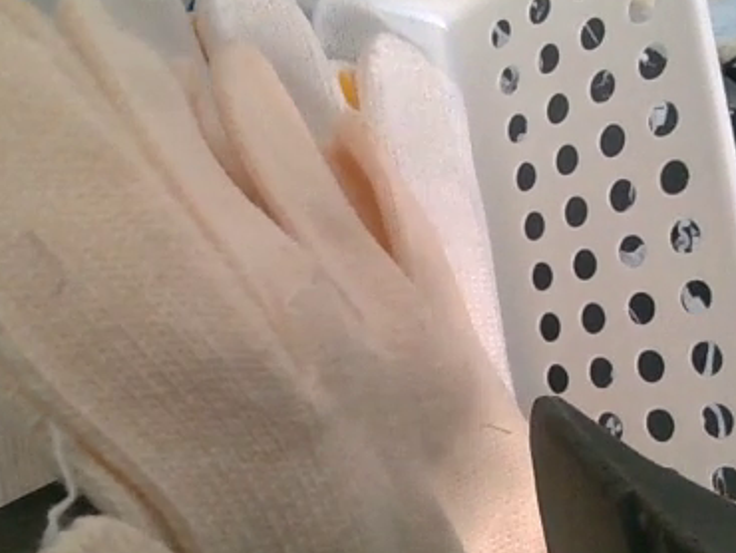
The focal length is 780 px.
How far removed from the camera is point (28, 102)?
0.106 metres

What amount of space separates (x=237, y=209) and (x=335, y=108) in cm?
6.8

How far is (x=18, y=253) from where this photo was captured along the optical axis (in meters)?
0.099

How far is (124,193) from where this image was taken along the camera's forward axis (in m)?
0.108

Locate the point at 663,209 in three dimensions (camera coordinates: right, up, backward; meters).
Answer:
(0.073, 0.016, -0.192)

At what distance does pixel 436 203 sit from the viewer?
0.197 metres

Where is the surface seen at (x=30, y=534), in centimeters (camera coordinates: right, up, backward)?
(-3.5, -2.7, -8.1)

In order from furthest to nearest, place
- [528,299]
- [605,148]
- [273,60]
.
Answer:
[528,299], [605,148], [273,60]

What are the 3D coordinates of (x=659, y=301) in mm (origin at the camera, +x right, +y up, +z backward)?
(73, -6, -193)

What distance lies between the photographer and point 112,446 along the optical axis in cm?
9.7

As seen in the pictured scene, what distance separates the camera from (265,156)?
0.145m

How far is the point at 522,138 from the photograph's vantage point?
0.232m

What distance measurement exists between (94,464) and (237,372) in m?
0.022

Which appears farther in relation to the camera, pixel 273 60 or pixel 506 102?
pixel 506 102

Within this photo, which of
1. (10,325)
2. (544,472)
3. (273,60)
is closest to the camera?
(10,325)

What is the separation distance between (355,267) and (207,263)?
1.53 inches

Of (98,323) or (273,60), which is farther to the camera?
(273,60)

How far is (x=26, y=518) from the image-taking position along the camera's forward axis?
8.6 cm

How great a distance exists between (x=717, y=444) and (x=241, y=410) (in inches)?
4.97

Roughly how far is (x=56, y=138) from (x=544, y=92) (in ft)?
0.499

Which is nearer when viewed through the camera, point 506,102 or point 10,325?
point 10,325

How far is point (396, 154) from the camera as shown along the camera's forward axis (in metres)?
0.192

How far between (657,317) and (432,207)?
6.3cm
